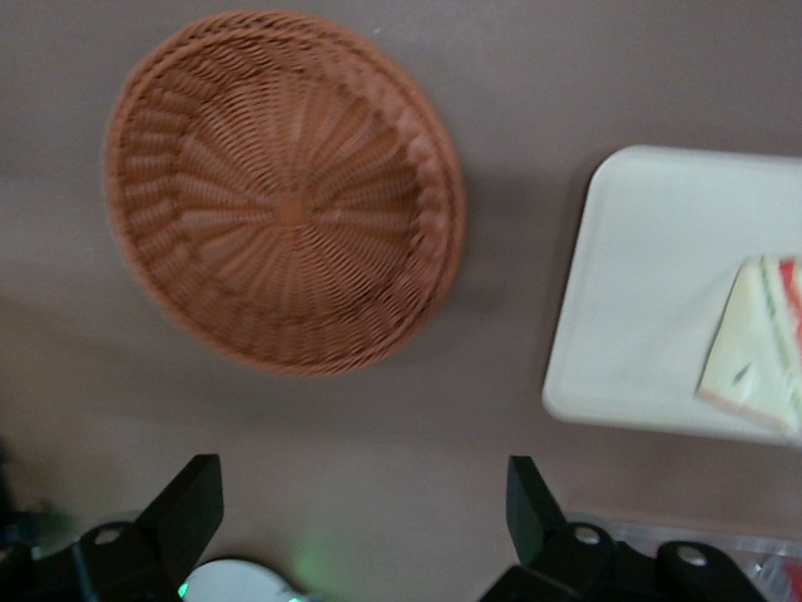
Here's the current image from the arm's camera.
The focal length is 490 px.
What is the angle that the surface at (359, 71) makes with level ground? Approx. 61°.
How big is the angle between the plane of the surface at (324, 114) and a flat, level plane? Approx. 1°.
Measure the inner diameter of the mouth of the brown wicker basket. Approx. 275 mm.
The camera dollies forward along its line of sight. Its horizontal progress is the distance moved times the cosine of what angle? Approx. 66°.
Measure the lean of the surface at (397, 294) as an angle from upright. Approx. 36°.
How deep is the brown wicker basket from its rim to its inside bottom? Approx. 46 mm.
